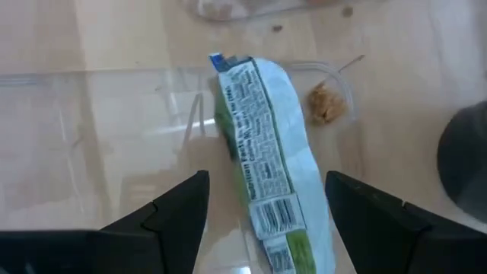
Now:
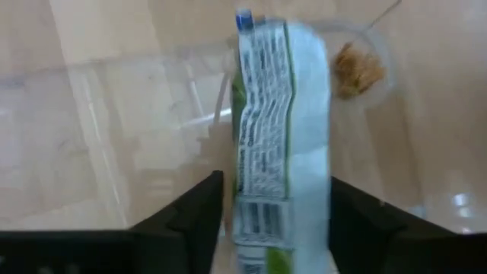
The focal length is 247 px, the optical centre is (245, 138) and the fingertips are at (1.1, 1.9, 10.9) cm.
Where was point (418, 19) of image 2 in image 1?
[375, 69]
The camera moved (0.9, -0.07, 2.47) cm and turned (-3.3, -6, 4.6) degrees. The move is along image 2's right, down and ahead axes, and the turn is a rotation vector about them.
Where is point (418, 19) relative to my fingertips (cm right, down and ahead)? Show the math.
Match in image 1: (375, 69)
Lens distortion: small
Corrected for the turn = (375, 69) rotated by (3.3, 6, -4.6) degrees = (406, 36)
Disparity in y = 36 - 19 = 17 px
Pixels from centre = 36 - 138 = -102 px
Depth = (focal length × move down - pixels from centre × move ahead) / disparity = (247 × (-0.07) - (-102) × 2.47) / 17 = (-17.29 - (-251.94)) / 17 = 234.65 / 17 = 13.8 cm
Right of the camera ≈ 9.9 cm
Down from the camera ≈ -6.8 cm
From the fingertips = (right, down, depth) - fingertips = (9.9, -6.8, 13.8) - (1.1, 1.9, 10.9) = (8.8, -8.7, 2.9) cm
Between the fingers? no
